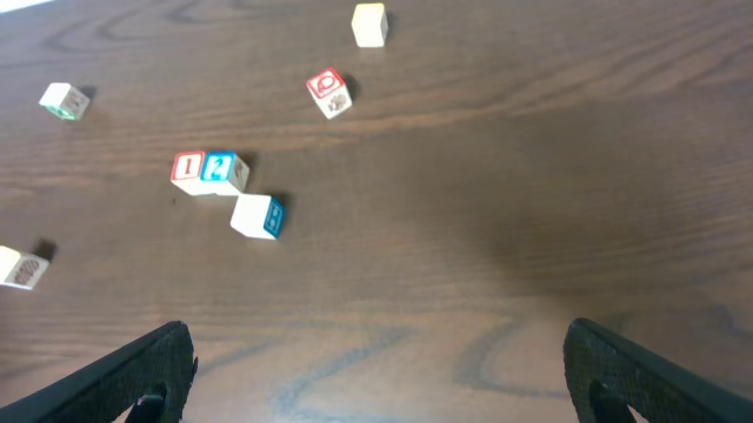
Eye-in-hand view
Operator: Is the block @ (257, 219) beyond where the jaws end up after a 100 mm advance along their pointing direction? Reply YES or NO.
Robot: YES.
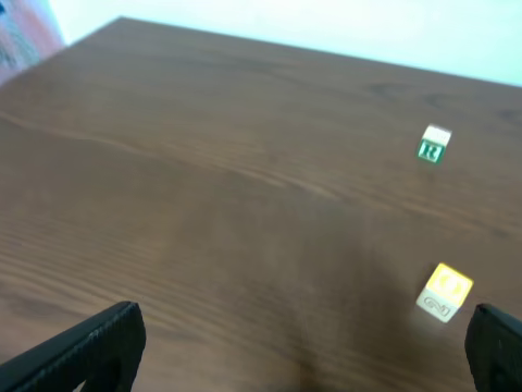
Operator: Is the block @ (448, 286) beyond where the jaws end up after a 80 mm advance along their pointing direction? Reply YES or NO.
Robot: YES.
